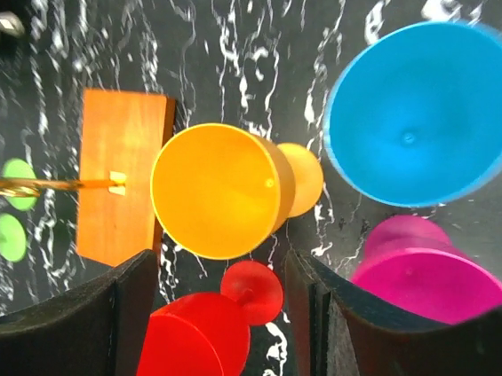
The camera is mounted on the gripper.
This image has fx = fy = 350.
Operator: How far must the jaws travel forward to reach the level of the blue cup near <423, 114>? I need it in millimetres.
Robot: 114
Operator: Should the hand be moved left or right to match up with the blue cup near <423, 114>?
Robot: right
